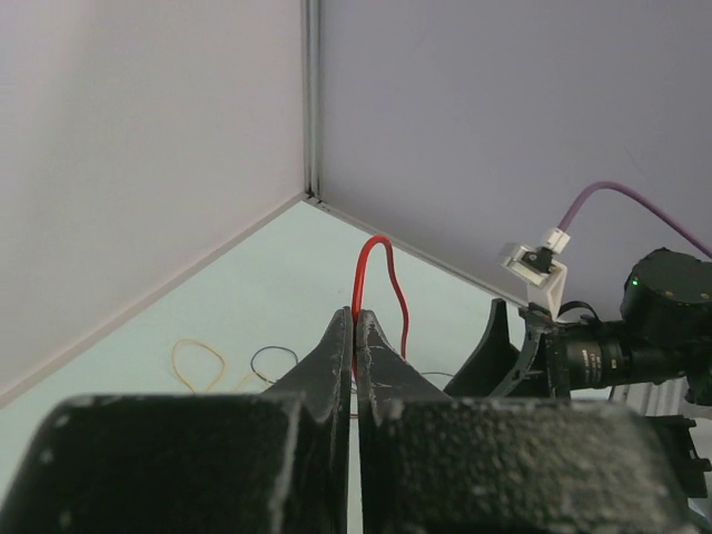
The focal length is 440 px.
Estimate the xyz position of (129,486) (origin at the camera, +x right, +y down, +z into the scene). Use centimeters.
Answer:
(-1.6, 1.5, 3.1)

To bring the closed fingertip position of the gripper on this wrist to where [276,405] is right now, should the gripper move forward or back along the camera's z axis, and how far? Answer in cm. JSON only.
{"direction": "back", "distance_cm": 11.3}

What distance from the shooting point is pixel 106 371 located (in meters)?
0.650

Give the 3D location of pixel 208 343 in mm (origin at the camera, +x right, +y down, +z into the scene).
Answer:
(-244, 117, 699)

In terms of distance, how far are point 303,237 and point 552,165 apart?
488 millimetres

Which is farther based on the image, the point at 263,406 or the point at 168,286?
the point at 168,286

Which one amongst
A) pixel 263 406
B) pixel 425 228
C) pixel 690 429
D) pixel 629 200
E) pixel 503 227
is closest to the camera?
pixel 263 406

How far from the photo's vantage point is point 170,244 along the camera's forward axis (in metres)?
0.759

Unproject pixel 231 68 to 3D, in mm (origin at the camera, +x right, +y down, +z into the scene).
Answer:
(-208, -329, 703)

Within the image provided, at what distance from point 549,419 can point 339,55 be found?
2.905 ft

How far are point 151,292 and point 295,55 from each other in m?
0.508

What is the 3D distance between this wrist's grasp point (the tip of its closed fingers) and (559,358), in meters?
0.249

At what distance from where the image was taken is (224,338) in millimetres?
709

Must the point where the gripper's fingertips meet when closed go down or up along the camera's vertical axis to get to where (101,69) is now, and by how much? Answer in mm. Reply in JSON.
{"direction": "up", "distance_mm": 268}

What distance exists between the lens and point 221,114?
28.66 inches

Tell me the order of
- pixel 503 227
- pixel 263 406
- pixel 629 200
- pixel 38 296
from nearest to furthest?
pixel 263 406 < pixel 38 296 < pixel 629 200 < pixel 503 227

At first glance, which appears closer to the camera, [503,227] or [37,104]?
[37,104]

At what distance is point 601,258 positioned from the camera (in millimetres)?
751

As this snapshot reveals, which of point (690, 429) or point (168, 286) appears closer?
point (690, 429)

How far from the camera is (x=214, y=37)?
0.648 meters

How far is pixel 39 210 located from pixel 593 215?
0.815 meters

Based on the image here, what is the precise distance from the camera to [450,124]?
2.517 ft

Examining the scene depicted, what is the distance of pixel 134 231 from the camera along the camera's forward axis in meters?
0.684

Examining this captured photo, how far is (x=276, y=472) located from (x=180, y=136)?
73.7 centimetres

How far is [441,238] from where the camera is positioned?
0.924m

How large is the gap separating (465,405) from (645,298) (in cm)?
35.9

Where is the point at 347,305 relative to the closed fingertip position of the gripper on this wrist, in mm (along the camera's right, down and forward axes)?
(-20, 45, 631)
